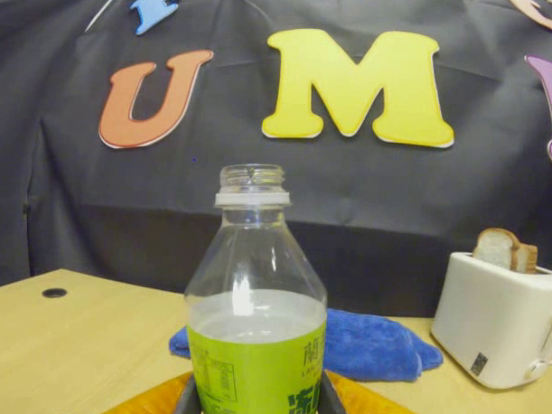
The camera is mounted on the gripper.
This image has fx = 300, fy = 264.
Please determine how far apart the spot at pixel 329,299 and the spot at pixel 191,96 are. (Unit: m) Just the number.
0.587
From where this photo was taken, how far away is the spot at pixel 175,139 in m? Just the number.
0.614
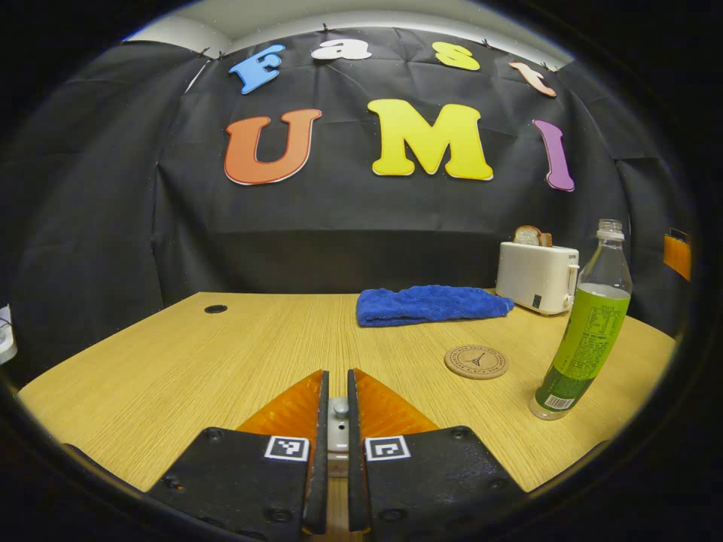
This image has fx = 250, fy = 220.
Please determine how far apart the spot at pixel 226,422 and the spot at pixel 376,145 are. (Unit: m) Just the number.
0.683
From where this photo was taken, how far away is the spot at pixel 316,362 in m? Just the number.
0.273
